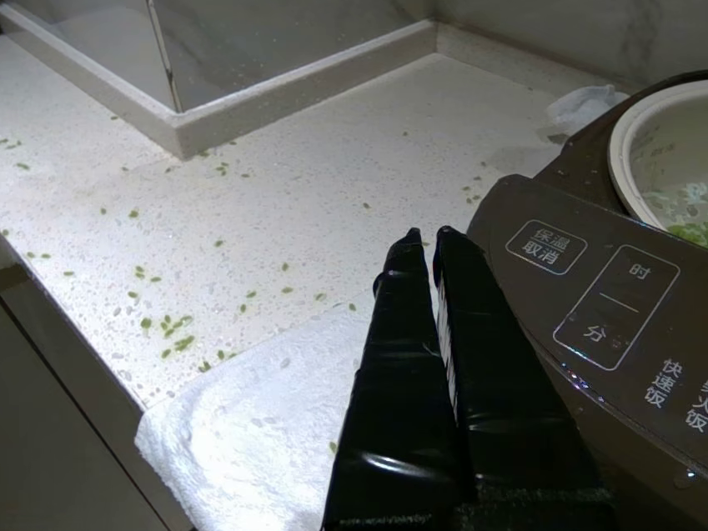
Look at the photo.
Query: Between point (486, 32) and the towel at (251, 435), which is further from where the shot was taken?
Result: Point (486, 32).
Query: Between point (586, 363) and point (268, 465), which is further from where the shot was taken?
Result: Point (268, 465).
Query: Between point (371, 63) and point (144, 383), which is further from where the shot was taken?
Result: Point (371, 63).
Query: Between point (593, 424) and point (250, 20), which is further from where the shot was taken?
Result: Point (250, 20).
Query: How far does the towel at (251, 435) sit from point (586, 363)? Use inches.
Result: 9.4in.
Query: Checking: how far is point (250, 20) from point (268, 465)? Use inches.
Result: 17.7in.
